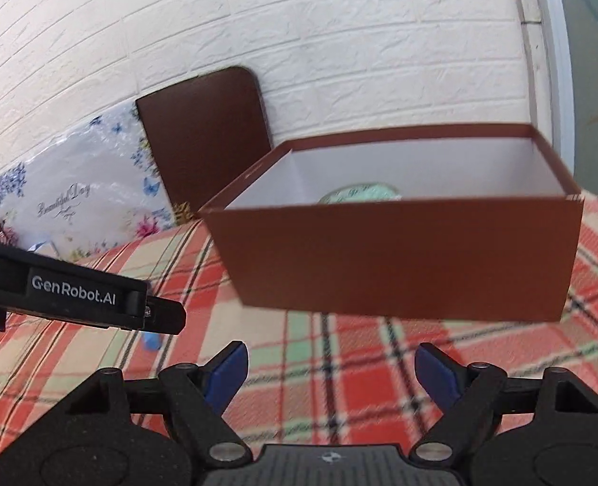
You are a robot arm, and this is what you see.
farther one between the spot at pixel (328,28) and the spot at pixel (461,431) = the spot at pixel (328,28)
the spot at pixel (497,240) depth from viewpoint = 0.19 meters
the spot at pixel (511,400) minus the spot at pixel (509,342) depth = -0.13 meters
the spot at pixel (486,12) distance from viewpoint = 0.45 meters
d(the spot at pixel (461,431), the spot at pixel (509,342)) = 0.18 meters
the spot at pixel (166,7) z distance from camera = 0.47 meters
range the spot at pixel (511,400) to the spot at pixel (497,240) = 0.14 meters
